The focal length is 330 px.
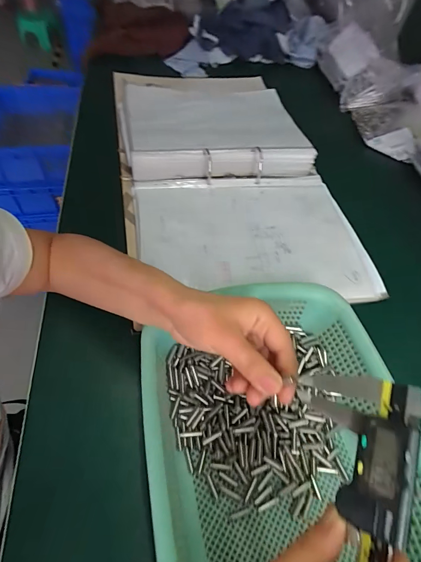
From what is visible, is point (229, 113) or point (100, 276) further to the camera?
point (229, 113)

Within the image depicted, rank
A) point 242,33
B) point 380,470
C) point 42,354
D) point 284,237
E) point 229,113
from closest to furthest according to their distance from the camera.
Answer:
point 380,470 < point 42,354 < point 284,237 < point 229,113 < point 242,33

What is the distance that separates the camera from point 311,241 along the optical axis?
1.542ft

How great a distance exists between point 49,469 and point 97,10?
1231 millimetres

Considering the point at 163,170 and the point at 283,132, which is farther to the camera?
the point at 283,132

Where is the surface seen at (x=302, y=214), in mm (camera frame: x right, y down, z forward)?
(139, -100, 493)

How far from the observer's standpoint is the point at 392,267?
0.62 meters

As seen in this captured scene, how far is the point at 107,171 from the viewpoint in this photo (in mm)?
1036

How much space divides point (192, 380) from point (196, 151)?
1.161 ft

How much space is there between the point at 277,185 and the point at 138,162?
223 millimetres

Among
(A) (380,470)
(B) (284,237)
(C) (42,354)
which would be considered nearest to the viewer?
(A) (380,470)

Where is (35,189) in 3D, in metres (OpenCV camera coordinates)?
(-0.464, -0.243, 0.863)

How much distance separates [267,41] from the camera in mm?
850

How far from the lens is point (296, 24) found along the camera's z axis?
3.014 ft

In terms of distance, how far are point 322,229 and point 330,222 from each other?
0.070ft

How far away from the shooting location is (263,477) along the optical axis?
30.4cm

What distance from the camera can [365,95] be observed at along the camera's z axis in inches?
29.61

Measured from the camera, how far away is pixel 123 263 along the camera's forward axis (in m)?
0.31

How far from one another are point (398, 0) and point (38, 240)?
3.963 feet

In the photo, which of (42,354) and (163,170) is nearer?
(42,354)

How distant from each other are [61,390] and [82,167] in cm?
86.0

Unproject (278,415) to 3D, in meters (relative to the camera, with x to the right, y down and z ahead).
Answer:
(0.068, 0.135, 0.326)

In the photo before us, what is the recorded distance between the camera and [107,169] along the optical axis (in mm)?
1036
